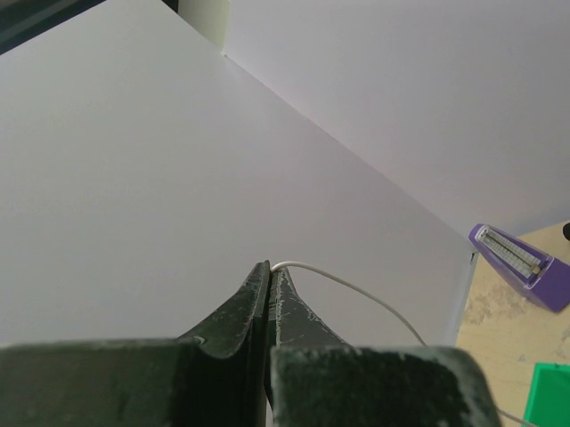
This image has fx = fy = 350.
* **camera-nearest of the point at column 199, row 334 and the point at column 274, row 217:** the point at column 199, row 334
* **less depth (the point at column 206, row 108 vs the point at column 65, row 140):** the point at column 65, row 140
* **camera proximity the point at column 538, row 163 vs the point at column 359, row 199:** the point at column 538, row 163
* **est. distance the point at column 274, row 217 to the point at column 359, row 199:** 255 millimetres
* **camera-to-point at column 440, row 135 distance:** 816 millimetres
